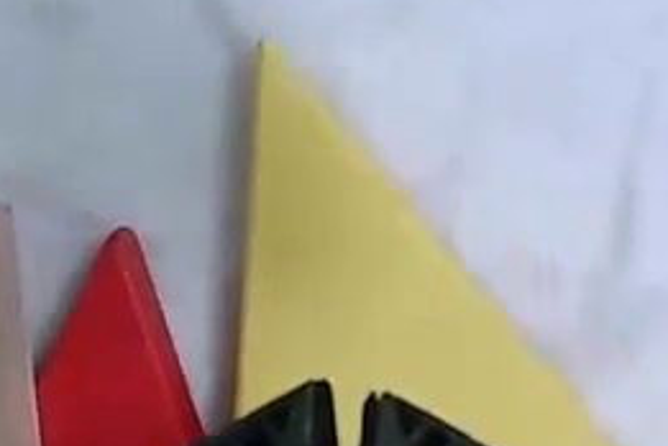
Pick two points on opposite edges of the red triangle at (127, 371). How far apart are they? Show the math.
Real size ≈ 2.0 cm
Edge pixels: (40, 401), (176, 355)
Size in the image = √((176 - 40)² + (401 - 355)²) = 144 px
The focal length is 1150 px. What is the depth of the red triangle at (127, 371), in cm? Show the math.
Distance = focal length × real size / size in the image = 1150 × 2.0 / 144 = 16.0 cm
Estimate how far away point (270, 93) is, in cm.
15.3
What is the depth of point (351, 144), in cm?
15.2
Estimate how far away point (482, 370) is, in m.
0.154
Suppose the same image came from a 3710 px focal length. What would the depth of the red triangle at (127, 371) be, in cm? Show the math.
Distance = focal length × real size / size in the image = 3710 × 2.0 / 144 = 51.5 cm
